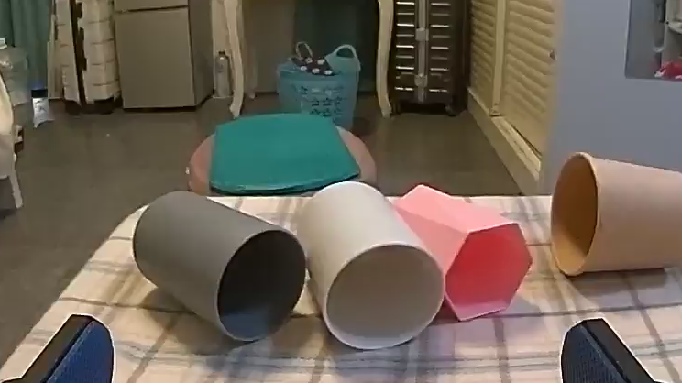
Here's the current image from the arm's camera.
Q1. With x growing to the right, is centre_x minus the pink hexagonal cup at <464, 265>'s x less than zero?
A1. Yes.

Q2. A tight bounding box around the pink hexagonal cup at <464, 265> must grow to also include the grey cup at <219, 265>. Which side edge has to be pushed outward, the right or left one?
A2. Left.

